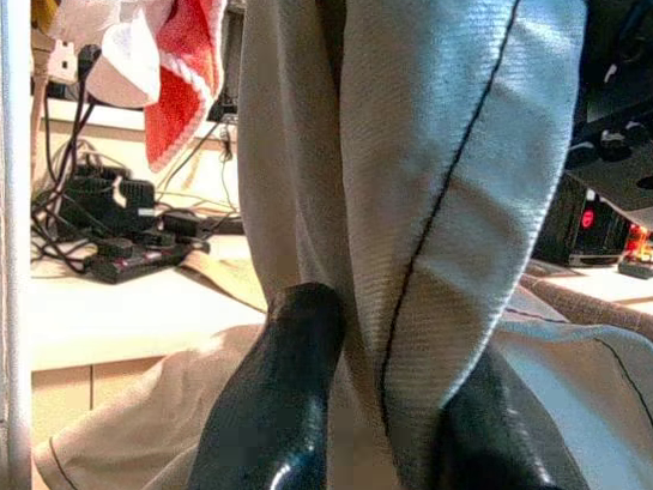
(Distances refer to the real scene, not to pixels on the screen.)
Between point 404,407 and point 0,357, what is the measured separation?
24.7cm

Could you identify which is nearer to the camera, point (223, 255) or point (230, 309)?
point (230, 309)

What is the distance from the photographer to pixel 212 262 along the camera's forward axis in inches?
28.76

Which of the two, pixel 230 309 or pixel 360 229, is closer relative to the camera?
pixel 360 229

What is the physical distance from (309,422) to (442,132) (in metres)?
0.040

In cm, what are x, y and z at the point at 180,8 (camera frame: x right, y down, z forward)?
(-11.1, -17.9, 36.6)

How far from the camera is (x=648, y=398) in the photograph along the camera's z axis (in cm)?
12.5

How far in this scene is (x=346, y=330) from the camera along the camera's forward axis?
0.269ft

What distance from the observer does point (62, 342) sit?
0.454 metres

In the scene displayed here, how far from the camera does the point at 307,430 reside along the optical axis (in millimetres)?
59

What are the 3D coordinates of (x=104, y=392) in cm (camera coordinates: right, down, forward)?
(-23.1, 15.4, 49.2)

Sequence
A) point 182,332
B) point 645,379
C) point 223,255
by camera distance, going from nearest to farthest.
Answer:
point 645,379 < point 182,332 < point 223,255

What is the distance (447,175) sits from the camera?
62mm

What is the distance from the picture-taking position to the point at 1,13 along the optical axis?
0.689 ft

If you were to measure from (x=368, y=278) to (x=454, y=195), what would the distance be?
1.6cm

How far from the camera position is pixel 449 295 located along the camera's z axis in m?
0.060

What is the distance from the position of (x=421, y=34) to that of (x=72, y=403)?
52.7 centimetres

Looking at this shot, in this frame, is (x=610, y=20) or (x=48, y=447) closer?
(x=610, y=20)

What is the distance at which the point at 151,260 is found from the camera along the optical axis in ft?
2.206

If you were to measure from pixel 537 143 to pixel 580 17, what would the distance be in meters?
0.021

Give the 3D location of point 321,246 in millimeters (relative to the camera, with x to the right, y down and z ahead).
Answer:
(-1, 0, 98)

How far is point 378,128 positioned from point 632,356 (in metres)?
0.109

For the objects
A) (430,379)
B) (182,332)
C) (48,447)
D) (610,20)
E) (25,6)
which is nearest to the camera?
(430,379)
